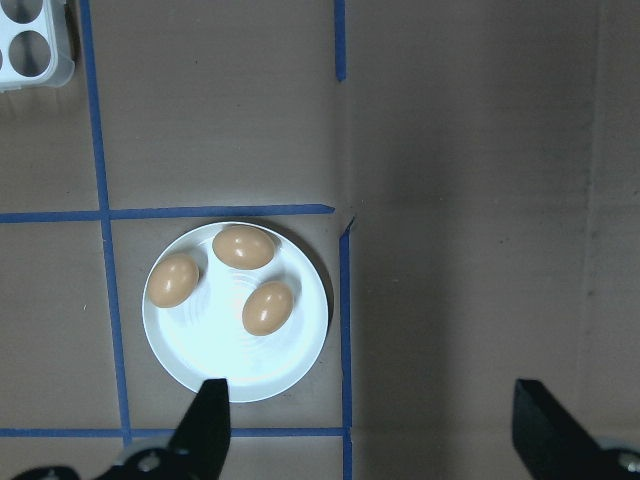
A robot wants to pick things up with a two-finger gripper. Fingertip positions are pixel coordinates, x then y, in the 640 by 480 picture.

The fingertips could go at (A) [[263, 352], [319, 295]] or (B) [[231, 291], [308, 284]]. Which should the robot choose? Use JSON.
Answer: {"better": "B", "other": "slips"}

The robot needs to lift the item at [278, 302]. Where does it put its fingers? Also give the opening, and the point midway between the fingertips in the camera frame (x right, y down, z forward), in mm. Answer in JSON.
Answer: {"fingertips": [[241, 287], [299, 318]], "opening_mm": 65, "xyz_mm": [-53, 62, 457]}

